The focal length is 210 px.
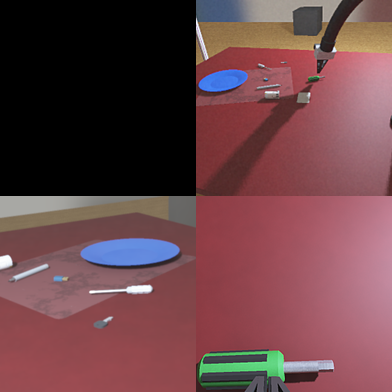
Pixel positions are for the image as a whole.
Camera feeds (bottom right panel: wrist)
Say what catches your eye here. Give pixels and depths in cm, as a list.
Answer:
- screwdriver (250, 366): 13.0 cm

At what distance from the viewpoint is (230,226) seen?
192mm

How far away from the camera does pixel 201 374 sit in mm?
128

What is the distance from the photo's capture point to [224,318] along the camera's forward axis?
0.164 metres

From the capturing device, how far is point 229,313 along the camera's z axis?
0.165 metres

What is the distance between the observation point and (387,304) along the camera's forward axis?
0.168 m

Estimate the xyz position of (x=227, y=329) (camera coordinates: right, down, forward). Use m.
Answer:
(-0.053, 0.029, 0.161)

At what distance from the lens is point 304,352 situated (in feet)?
0.511

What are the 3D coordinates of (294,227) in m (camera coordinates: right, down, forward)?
(0.000, -0.061, 0.191)

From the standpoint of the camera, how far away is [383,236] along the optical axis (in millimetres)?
187

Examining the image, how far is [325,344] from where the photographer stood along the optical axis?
0.518ft
